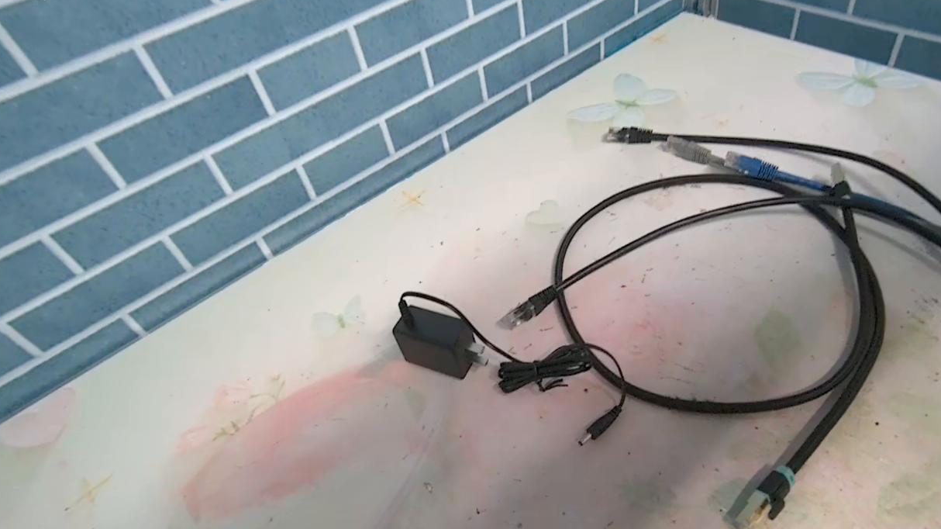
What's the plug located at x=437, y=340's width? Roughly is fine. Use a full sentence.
The plug located at x=437, y=340 has a width of 4 centimeters.
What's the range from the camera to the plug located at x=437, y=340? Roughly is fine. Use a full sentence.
From where the picture was taken, the plug located at x=437, y=340 is about 35 centimeters away.
